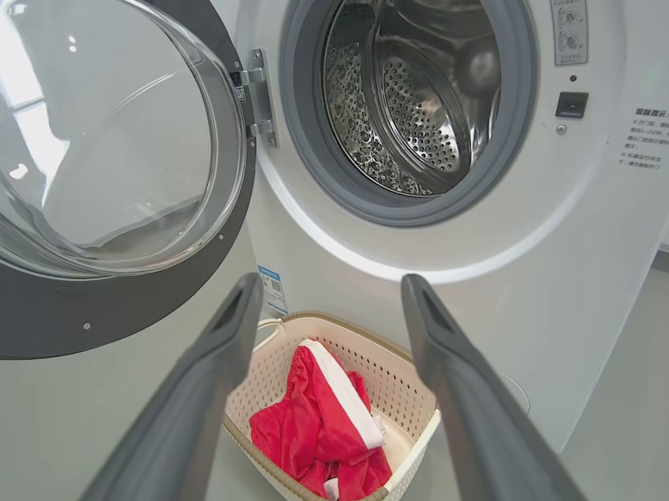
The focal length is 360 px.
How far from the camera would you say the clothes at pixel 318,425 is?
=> The clothes at pixel 318,425 sits about 0.460 metres away.
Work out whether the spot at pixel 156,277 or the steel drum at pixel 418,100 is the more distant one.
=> The steel drum at pixel 418,100, I'd say.
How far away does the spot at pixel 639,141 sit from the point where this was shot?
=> 0.276 metres or so.
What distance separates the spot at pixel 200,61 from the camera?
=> Estimated at 0.386 metres.
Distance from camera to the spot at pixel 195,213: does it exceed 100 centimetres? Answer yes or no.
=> No
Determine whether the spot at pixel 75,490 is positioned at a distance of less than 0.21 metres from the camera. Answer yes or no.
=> No
